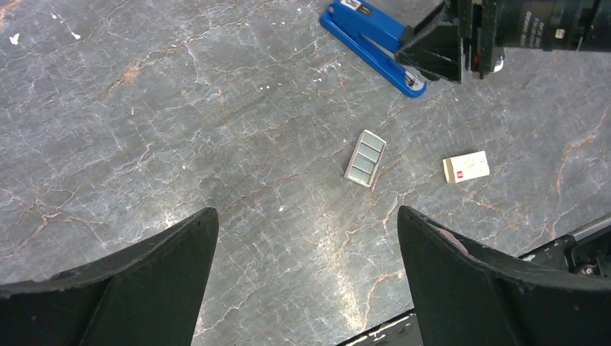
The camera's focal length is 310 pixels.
> Is the gap between the fingertips and the staples at pixel 365,158 smaller than 0.5 m?
Yes.
